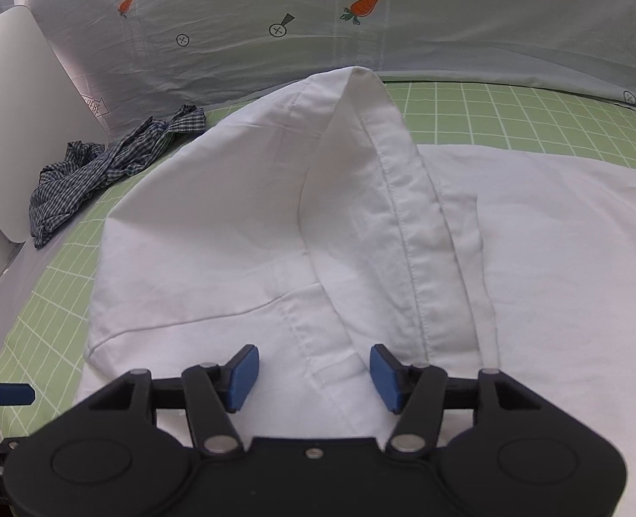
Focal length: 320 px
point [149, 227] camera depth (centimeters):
17.2
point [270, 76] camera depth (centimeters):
48.6
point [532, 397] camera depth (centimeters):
6.5
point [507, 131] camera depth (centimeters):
27.7
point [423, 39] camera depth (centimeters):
38.3
